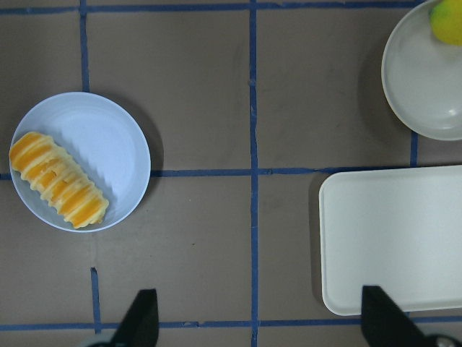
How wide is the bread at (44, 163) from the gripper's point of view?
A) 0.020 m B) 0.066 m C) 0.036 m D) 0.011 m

B

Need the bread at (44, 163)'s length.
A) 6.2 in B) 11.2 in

A

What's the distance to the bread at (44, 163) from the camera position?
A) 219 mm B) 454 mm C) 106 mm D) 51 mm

B

